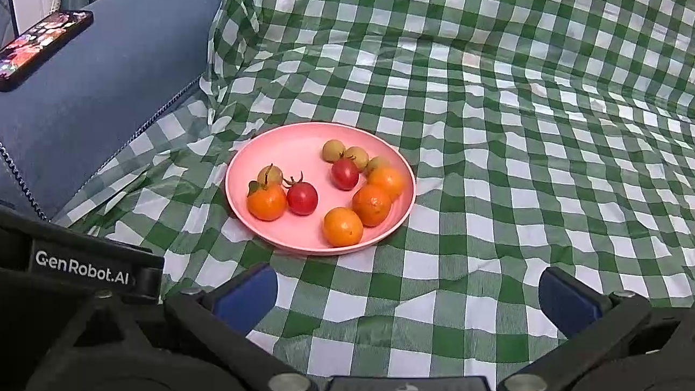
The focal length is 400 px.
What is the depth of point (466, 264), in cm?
37.7
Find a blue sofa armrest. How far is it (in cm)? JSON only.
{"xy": [94, 118], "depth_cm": 32.2}
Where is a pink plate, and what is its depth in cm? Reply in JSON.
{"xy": [292, 147], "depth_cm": 46.5}
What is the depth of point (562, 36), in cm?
70.0
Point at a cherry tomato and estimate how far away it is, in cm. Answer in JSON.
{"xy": [300, 193], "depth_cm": 38.4}
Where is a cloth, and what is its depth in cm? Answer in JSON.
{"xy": [605, 93], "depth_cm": 72.4}
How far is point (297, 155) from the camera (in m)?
0.462
